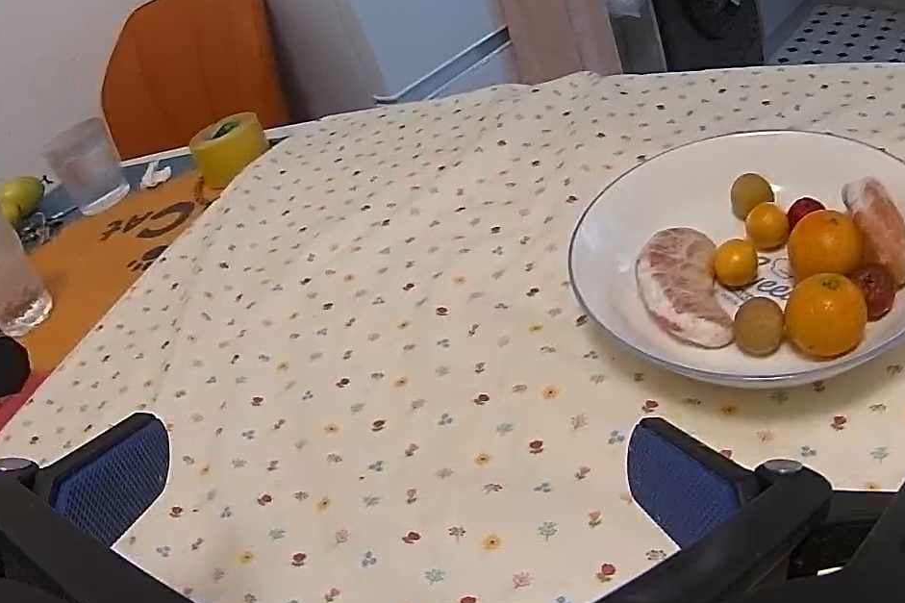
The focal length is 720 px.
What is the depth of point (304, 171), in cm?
68.4
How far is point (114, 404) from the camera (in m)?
0.464
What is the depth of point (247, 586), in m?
0.304
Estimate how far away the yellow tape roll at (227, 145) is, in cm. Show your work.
Actual span ≈ 8.0 cm
Edges: (199, 169), (260, 123)
Span in pixels = √((260 - 199)² + (169 - 123)²) = 76 px
Distance from the camera = focal length × actual span / span in pixels = 720 × 8.0 / 76 = 75.8 cm
